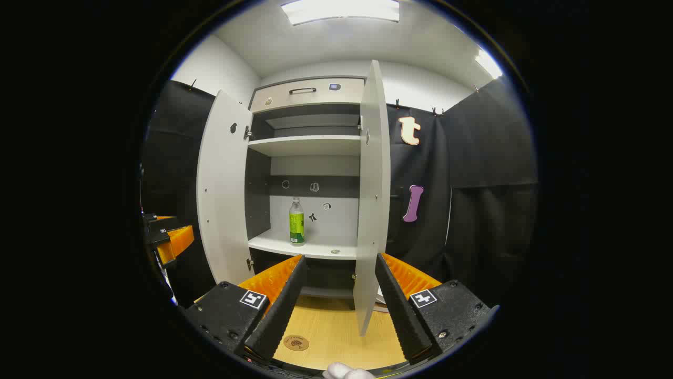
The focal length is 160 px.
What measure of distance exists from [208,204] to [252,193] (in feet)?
0.954

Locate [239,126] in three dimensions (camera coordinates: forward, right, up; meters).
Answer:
(0.447, -0.375, 0.332)

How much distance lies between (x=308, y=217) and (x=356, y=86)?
2.463ft

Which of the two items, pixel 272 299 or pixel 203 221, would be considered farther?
pixel 203 221

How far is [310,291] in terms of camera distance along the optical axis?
56.0cm

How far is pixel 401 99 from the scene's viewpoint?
1.021m

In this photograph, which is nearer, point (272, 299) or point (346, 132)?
point (272, 299)

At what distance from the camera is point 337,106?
514 millimetres

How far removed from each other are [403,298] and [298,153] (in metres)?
0.771

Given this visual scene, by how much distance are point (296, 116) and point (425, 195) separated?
102.7 centimetres

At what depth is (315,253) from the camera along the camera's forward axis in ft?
1.843

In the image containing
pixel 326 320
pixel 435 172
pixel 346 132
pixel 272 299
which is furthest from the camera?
pixel 435 172

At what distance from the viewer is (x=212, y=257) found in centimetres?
33.3

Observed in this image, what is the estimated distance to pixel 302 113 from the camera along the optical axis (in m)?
0.577

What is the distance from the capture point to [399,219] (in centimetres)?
107.6

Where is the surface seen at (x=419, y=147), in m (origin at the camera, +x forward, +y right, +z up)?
(1.022, 0.635, 0.478)

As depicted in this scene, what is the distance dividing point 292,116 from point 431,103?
135.1 cm

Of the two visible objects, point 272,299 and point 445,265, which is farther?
point 445,265

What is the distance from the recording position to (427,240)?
107.2 cm

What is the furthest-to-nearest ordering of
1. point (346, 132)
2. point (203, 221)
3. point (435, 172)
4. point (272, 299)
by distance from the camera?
1. point (435, 172)
2. point (346, 132)
3. point (203, 221)
4. point (272, 299)

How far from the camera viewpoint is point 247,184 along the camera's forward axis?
59.1cm

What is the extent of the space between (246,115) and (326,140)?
38.2cm

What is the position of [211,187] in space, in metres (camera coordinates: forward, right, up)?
(0.361, -0.380, 0.050)
